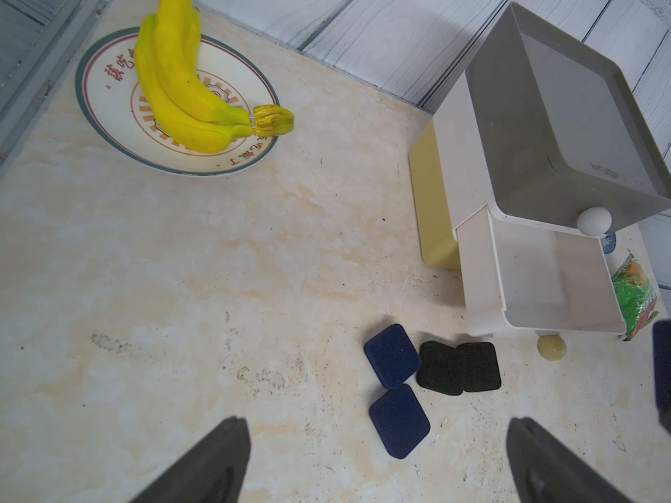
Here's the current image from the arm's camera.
the spot at (333,232) z distance from camera:
14.7 inches
distance camera to the spot at (312,57):
19.3 inches
the spot at (508,47) z-depth:
10.9 inches
camera range to the spot at (559,40):
11.5 inches
the spot at (174,408) camera range:
10.3 inches
camera range to the spot at (410,331):
13.9 inches
distance from camera to the spot at (436,176):
14.8 inches
